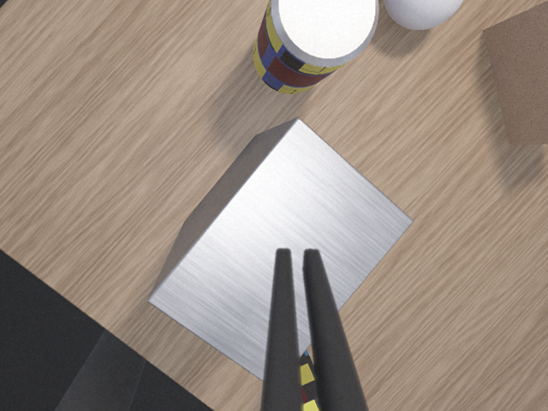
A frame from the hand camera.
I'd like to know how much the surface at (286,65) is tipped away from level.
90 deg.

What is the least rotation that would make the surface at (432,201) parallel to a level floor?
0 deg.

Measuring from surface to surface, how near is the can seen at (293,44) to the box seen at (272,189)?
0.04 m.

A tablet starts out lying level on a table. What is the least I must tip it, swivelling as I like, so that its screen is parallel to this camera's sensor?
12 deg.

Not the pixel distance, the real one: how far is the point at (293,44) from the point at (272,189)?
0.11 m.

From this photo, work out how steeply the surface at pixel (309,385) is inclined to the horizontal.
90 deg.

